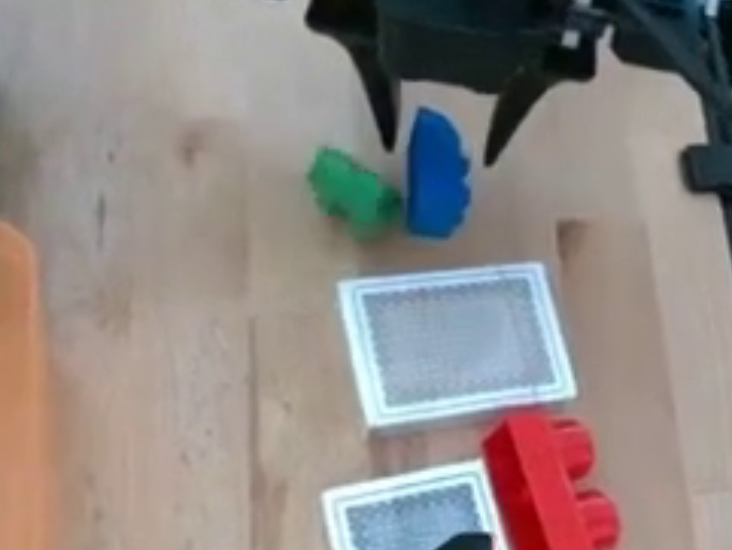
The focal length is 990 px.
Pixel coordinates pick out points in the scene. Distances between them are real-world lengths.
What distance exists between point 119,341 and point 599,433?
203mm

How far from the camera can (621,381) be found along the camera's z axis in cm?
43.5

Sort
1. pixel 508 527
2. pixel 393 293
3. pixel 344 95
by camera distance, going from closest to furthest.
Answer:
pixel 508 527, pixel 393 293, pixel 344 95

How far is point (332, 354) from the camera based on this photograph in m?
0.43

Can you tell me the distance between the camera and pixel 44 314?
1.380 ft

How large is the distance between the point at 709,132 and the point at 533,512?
0.25 metres

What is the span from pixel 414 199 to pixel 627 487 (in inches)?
6.21

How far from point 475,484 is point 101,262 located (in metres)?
0.18

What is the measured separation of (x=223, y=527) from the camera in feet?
1.27

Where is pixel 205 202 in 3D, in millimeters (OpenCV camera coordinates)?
(-67, -30, 454)

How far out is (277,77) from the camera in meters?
0.49

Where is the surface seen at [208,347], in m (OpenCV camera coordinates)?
(-0.062, 0.031, 0.422)

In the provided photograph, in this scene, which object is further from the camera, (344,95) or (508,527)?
(344,95)

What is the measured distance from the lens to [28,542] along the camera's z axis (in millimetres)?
378

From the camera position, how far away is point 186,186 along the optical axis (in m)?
0.46

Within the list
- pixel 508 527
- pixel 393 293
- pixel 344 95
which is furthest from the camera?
pixel 344 95

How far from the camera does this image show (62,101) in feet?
1.54

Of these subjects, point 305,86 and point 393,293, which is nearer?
point 393,293

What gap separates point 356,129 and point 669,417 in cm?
19.9

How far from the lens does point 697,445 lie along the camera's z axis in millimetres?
424

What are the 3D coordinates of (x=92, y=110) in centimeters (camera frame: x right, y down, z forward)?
(-11.5, -6.9, 47.0)

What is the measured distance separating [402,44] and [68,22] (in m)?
0.20
